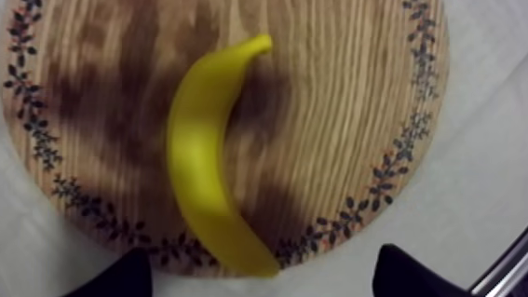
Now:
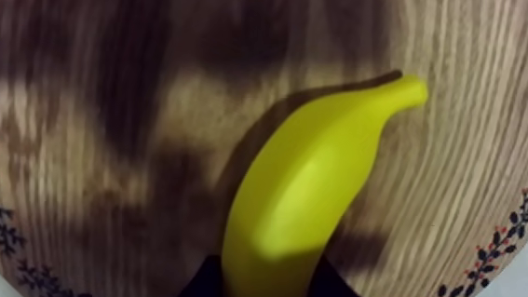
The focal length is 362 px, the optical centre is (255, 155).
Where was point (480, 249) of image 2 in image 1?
[374, 168]
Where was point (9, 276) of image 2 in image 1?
[46, 188]
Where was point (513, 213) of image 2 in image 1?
[396, 140]
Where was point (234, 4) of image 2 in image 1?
[191, 14]
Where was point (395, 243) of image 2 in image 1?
[302, 158]
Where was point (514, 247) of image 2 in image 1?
[406, 168]
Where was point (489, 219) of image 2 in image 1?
[375, 143]
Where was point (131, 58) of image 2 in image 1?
[139, 43]
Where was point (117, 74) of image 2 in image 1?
[131, 51]
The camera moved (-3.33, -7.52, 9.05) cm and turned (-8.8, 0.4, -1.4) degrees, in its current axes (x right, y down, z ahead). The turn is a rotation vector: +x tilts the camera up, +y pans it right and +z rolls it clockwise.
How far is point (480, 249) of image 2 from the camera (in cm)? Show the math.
Same point in image 1: (374, 168)
Lens distortion: too large to triangulate
Depth ~ 15.5 cm
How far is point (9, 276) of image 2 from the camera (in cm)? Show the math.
Same point in image 1: (46, 188)
Lens distortion: too large to triangulate
Depth ~ 14.3 cm
